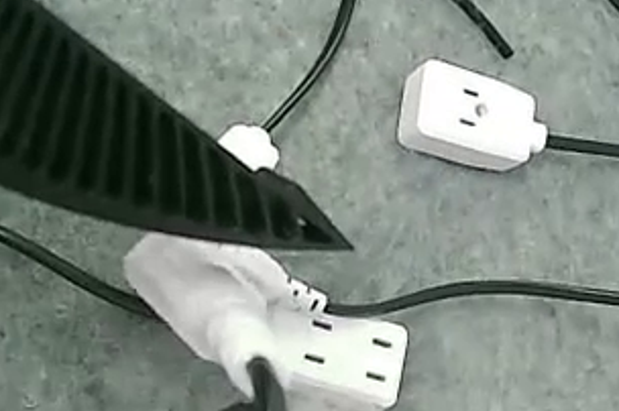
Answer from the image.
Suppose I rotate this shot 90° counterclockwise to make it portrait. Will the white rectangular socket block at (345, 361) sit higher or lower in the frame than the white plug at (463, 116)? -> lower
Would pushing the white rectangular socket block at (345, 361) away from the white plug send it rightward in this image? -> no
